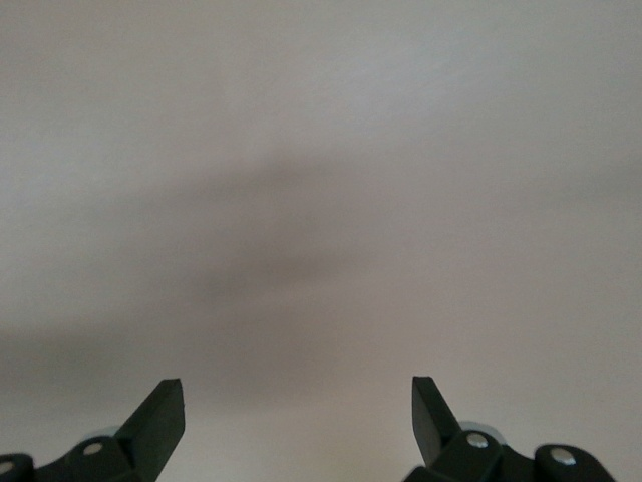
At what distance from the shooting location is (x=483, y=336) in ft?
1.566

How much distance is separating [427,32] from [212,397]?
505mm

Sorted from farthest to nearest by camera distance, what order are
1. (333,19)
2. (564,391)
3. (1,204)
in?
(564,391)
(1,204)
(333,19)

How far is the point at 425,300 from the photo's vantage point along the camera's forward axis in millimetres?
466

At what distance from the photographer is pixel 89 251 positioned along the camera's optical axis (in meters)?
0.463

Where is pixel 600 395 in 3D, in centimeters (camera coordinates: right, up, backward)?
(35.7, -19.7, -49.6)

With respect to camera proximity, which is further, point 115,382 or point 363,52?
point 115,382

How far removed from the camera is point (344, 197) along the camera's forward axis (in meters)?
0.432

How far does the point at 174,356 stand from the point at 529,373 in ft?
1.498

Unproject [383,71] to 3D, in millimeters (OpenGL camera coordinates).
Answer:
(61, 173, -391)

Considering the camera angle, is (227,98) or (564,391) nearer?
(227,98)

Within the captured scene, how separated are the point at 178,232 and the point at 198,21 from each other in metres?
0.224

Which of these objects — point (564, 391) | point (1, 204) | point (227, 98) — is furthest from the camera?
point (564, 391)

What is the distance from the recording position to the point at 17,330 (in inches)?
19.73

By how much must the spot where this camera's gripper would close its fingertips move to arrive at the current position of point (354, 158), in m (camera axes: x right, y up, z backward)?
(0.044, 0.151, -0.255)

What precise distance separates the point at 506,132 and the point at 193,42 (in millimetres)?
335

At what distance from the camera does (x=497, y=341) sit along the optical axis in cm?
47.8

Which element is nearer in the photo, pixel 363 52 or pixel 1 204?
pixel 363 52

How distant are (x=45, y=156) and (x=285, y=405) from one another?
41.7cm

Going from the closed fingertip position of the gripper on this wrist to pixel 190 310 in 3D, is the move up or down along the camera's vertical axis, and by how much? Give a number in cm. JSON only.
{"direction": "down", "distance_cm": 2.5}

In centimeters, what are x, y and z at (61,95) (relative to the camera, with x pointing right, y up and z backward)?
(-27.9, 15.6, -40.9)

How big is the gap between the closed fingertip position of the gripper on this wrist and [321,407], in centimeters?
38.8

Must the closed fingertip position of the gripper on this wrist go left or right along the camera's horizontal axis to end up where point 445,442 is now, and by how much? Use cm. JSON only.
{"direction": "right", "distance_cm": 4.6}

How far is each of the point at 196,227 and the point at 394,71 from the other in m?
0.275

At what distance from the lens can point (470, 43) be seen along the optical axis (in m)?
0.379

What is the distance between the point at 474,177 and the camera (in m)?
0.420

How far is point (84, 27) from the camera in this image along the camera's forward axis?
1.275ft
